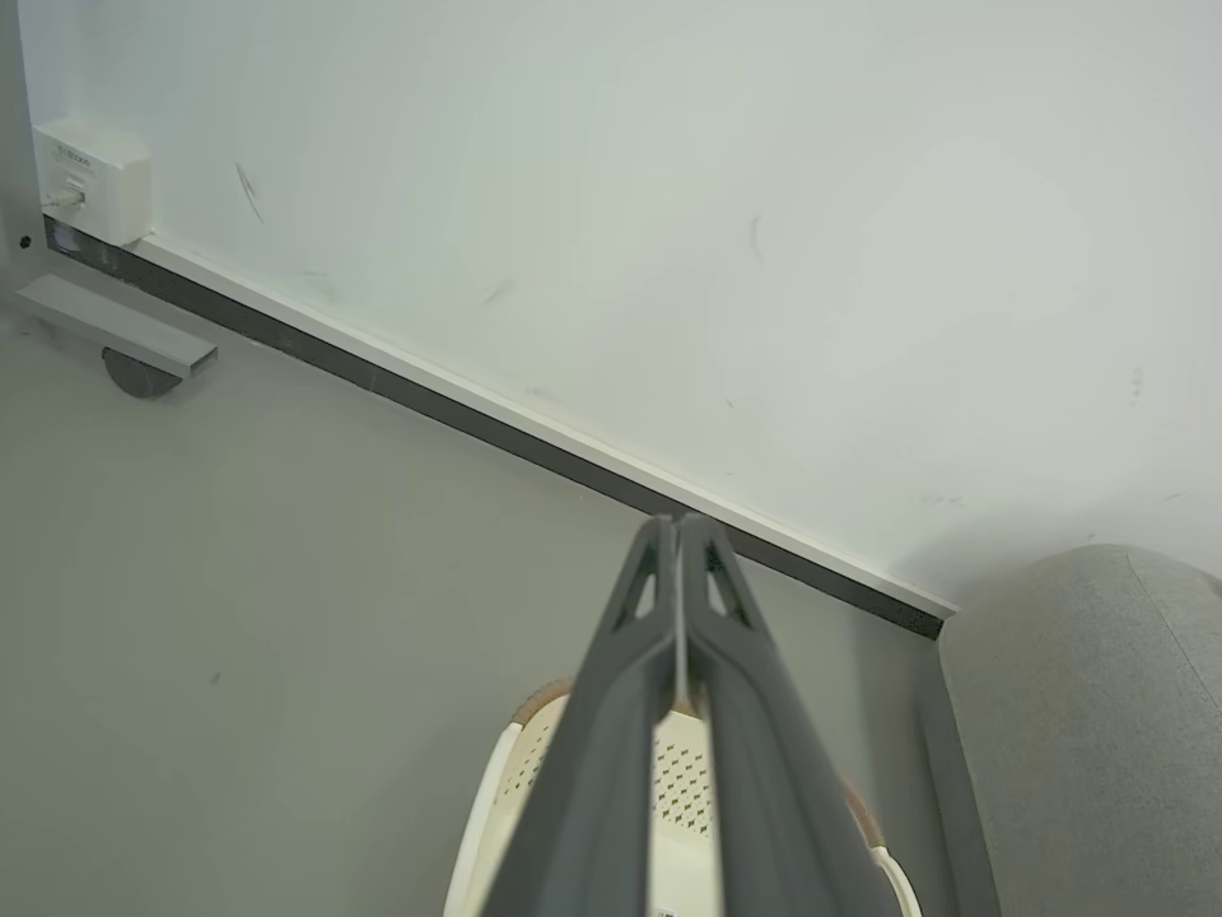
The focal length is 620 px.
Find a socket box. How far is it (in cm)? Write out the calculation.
Location: (88, 177)
Opposite edges: (92, 126), (92, 236)
Apparent size = 236 − 126 = 110 px
True size ≈ 10.6 cm
Distance = focal length × true size / apparent size = 620 × 10.6 / 110 = 59.7 cm
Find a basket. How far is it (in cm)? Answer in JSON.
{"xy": [480, 817], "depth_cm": 33.2}
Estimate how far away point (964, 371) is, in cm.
65.7
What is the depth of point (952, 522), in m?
0.785
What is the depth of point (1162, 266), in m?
0.568
